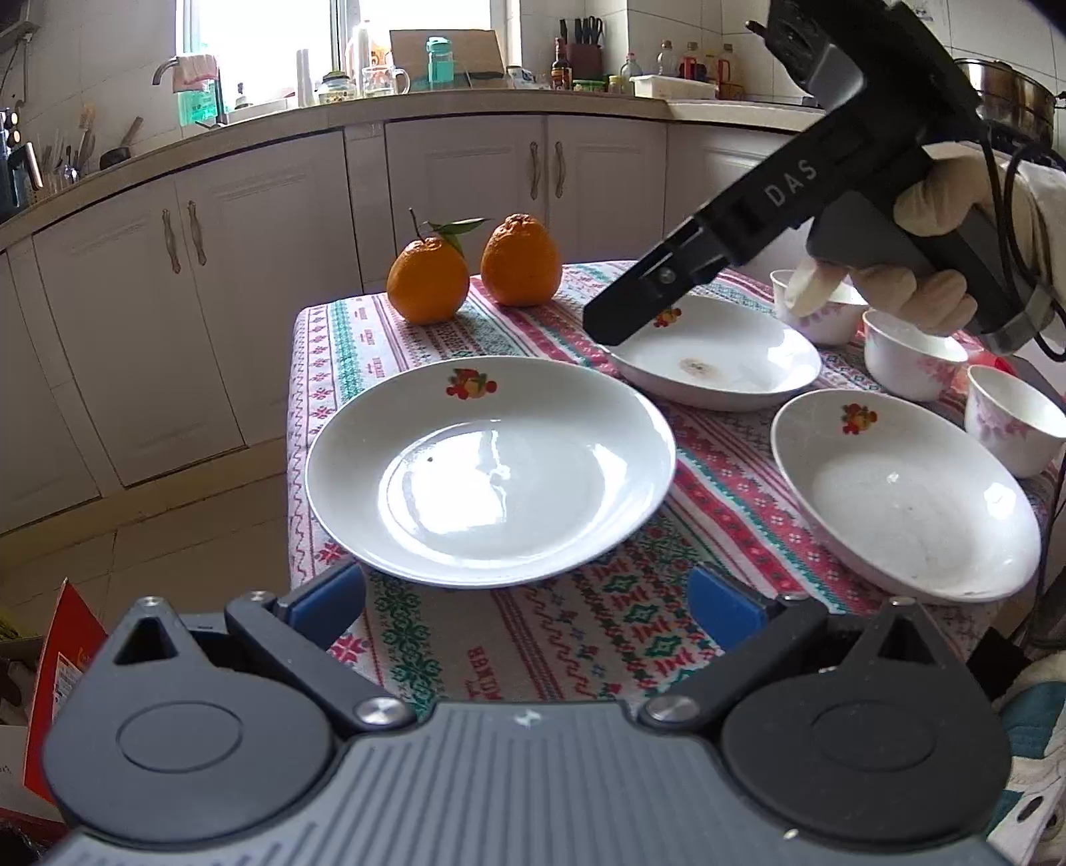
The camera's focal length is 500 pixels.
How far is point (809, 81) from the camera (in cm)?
14.6
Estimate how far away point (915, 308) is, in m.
0.153
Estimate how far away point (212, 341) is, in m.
0.925
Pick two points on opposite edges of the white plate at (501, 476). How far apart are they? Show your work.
Real size ≈ 17.1 cm
Edge pixels: (306, 472), (673, 472)
Size in pixels = 673 - 306 = 367 px
